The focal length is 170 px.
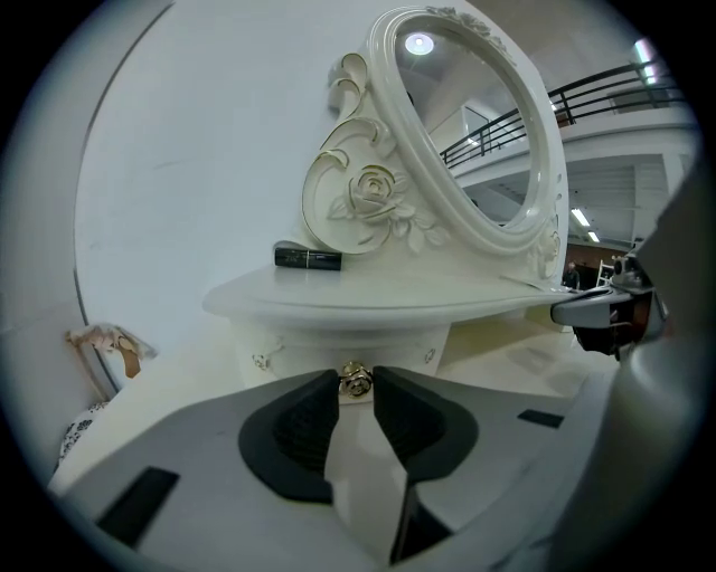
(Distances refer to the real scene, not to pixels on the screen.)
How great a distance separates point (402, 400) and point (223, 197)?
0.902 ft

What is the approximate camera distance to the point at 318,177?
173 millimetres

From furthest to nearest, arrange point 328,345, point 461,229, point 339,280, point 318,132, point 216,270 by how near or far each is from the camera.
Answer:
point 461,229
point 216,270
point 318,132
point 339,280
point 328,345

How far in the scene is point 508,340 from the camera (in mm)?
219

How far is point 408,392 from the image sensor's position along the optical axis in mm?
66

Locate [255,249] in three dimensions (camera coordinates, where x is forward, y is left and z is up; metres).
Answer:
(0.190, 0.125, 0.042)

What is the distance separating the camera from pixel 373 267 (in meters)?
0.218

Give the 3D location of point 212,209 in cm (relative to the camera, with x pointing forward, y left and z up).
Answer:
(17.2, 18.9, 9.8)

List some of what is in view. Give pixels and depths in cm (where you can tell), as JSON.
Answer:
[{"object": "gold knob", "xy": [356, 382], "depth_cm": 10.0}, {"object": "raised shelf", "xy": [369, 296]}]

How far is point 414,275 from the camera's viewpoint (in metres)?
0.233

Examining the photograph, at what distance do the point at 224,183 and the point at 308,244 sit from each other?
0.469 feet

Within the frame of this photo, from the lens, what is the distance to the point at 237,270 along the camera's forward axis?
7.53 inches

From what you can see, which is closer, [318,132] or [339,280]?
[339,280]

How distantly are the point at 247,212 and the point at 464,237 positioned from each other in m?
0.307

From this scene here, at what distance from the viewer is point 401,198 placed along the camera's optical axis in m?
0.201

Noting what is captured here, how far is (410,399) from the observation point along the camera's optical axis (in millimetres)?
64

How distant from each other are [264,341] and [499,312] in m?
0.187

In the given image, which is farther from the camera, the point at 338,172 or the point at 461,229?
the point at 461,229
